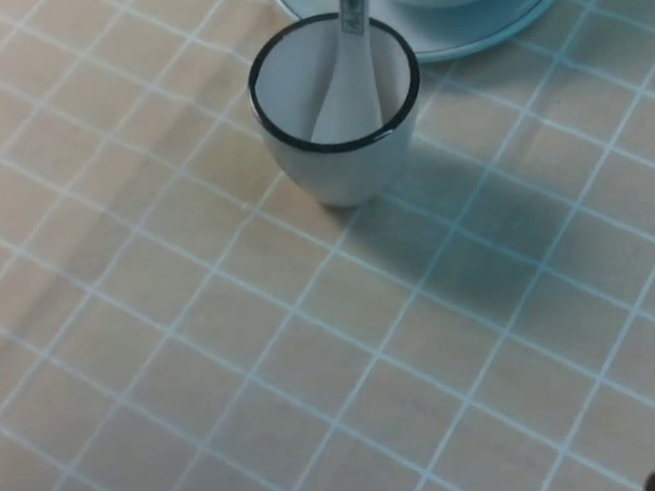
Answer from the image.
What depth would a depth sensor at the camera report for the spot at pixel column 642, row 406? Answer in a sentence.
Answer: The camera is 40.4cm from the spot at pixel column 642, row 406.
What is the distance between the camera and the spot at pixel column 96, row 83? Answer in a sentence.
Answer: Its depth is about 52.8cm.
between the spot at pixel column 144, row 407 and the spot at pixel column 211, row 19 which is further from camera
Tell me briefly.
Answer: The spot at pixel column 211, row 19.
